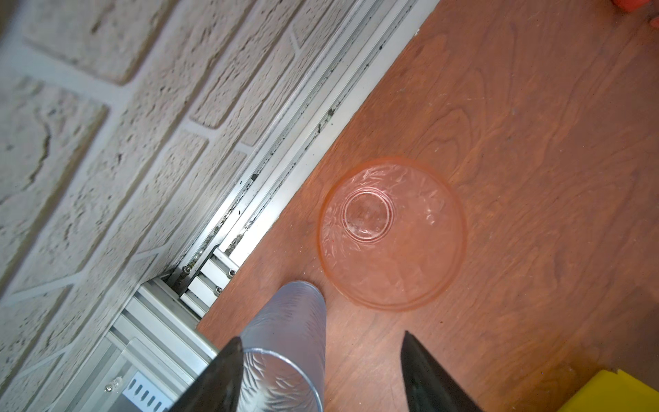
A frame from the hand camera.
If the photo were rotated 180 degrees, which side of the bluish tumbler at (285, 353) would the pink tumbler at (392, 233) be on, left or right? Format: JSON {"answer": "left"}
If this photo were printed on thin paper and held up to a light, would the pink tumbler at (392, 233) look to the left or right of the bluish tumbler at (285, 353) when seen from the back? Format: JSON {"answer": "left"}
After mirroring the image top-to-bottom, which would appear higher, the pink tumbler at (392, 233) or the bluish tumbler at (285, 353)? Format: JSON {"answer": "the bluish tumbler"}
To make 'the pink tumbler at (392, 233) is ___ the camera than the bluish tumbler at (285, 353)' true, which would you put in the blank, closer to or farther from? Format: JSON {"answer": "farther from"}
